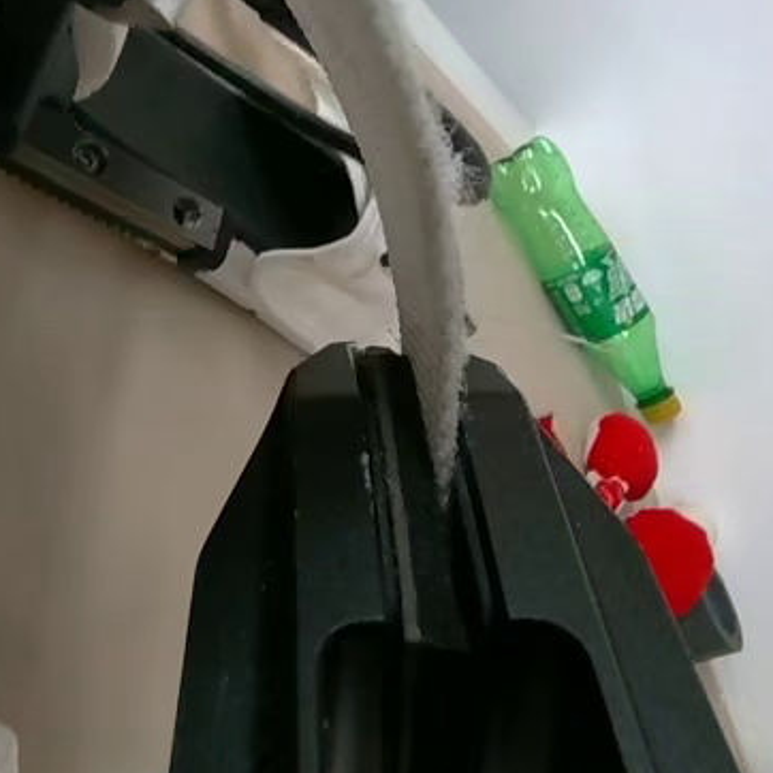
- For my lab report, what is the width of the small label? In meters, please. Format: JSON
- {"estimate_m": 0.058}
